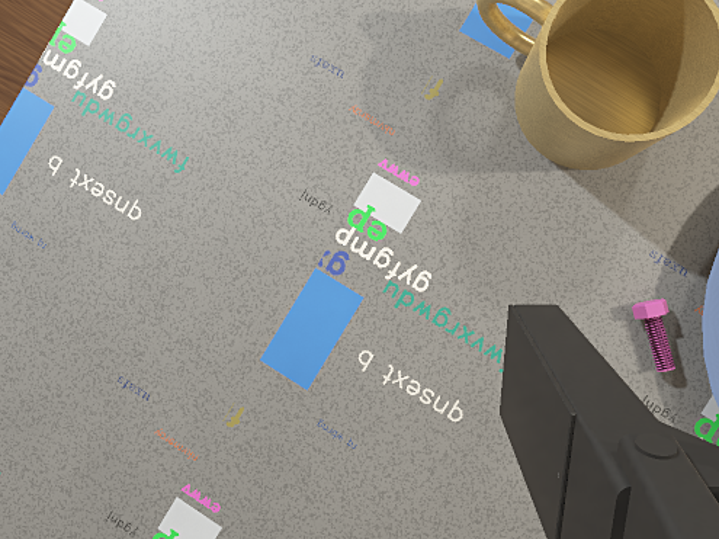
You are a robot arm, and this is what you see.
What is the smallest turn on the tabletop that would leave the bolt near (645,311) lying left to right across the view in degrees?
77

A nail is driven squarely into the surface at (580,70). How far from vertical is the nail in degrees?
0

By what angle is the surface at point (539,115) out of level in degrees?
90

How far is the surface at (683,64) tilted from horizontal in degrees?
90

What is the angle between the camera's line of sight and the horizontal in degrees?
85

